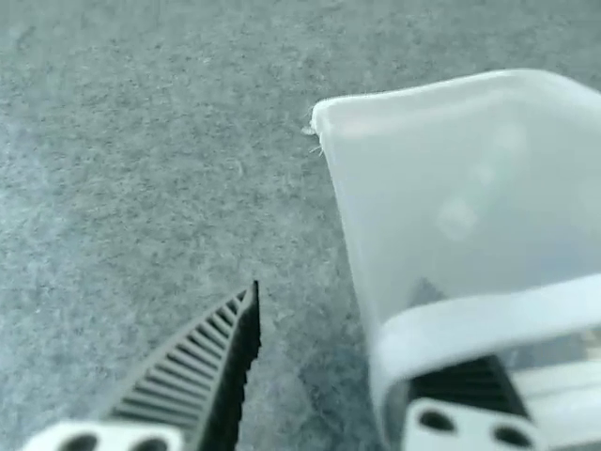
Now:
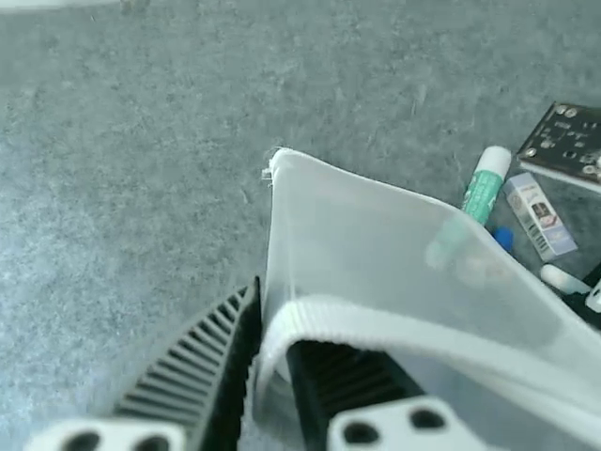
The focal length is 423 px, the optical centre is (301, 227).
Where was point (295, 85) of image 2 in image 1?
[321, 65]
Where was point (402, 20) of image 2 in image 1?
[448, 19]
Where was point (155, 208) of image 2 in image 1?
[129, 172]
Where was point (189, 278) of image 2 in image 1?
[152, 259]
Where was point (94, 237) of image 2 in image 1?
[44, 195]
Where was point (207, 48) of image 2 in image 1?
[226, 18]
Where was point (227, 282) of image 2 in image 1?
[202, 270]
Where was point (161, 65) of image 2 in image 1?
[170, 27]
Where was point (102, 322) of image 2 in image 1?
[25, 299]
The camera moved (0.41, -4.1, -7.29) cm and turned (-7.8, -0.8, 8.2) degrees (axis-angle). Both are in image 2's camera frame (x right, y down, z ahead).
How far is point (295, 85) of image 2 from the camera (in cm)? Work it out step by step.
Same point in image 1: (321, 65)
Lens distortion: small
Without the rotation = (321, 65) rotated by (7.8, 0.8, -8.2) degrees = (299, -7)
Disparity in y = -7 - 85 = -92 px
Pixels from centre = -7 - 227 = -234 px
Depth = (focal length × move down - pixels from centre × move ahead) / disparity = (423 × (-4.1) - (-234) × (-7.29)) / (-92) = (-1734.3 - 1705.86) / (-92) = -3440.16 / (-92) = 37.4 cm
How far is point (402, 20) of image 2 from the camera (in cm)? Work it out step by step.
Same point in image 1: (448, 19)
Lens distortion: small
Without the rotation = (448, 19) rotated by (7.8, 0.8, -8.2) degrees = (429, -81)
Disparity in y = -81 - 20 = -101 px
Pixels from centre = -81 - 227 = -308 px
Depth = (focal length × move down - pixels from centre × move ahead) / disparity = (423 × (-4.1) - (-308) × (-7.29)) / (-101) = (-1734.3 - 2245.32) / (-101) = -3979.62 / (-101) = 39.4 cm
